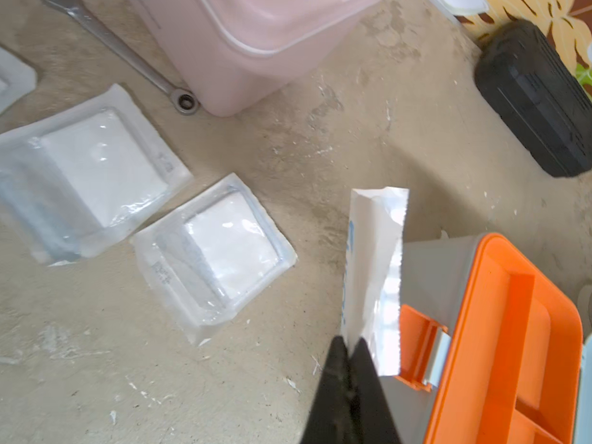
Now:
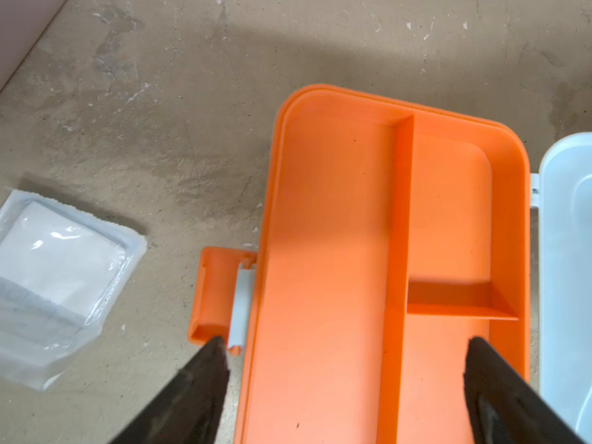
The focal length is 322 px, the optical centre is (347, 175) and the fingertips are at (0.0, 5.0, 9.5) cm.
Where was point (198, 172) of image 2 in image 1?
[338, 225]
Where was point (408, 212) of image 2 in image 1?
[523, 343]
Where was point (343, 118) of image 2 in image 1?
[492, 258]
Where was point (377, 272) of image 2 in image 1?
[485, 373]
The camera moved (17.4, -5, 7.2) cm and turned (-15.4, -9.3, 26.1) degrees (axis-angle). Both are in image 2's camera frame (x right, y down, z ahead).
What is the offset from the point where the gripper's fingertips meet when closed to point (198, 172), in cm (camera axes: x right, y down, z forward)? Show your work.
Match in image 1: (338, 225)
Lens distortion: small
With the camera's turn undone = (338, 225) rotated by (15.4, 9.3, -26.1) degrees = (393, 128)
Shift in x = 393 − 198 = 195 px
Pixels from centre = 393 − 347 = 46 px
Depth = (focal length × move right − pixels from centre × move ahead) ÷ shift = (322 × 17.4 − 46 × 7.2) ÷ 195 = (5602.8 − 331.2) ÷ 195 = 5271.6 ÷ 195 = 27.0 cm
Right of the camera = (x − centre x) × depth ÷ focal length = (198 − 347) × 27.0 ÷ 322 = -12.5 cm
Down from the camera = (y − centre y) × depth ÷ focal length = (172 − 175) × 27.0 ÷ 322 = -0.3 cm
Offset = (right, down, depth) − fingertips = (-12.5, -0.3, 27.0) − (0.0, 5.0, 9.5) = (-12.5, -5.3, 17.5) cm
Would closing now pinch that exact spot? no
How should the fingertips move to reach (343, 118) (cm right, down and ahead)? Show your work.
Match in image 1: (492, 258)
Lens distortion: small
With the camera's turn undone = (492, 258) rotated by (15.4, 9.3, -26.1) degrees = (563, 85)
Shift in x = 563 − 343 = 220 px
Pixels from centre = 563 − 347 = 216 px
Depth = (focal length × move right − pixels from centre × move ahead) ÷ shift = (322 × 17.4 − 216 × 7.2) ÷ 220 = (5602.8 − 1555.2) ÷ 220 = 4047.6 ÷ 220 = 18.4 cm
Right of the camera ≈ -0.2 cm
Down from the camera ≈ -3.0 cm
Offset = (right, down, depth) − fingertips = (-0.2, -3.0, 18.4) − (0.0, 5.0, 9.5) = (-0.2, -8.0, 8.9) cm
Would closing now pinch that exact spot? no
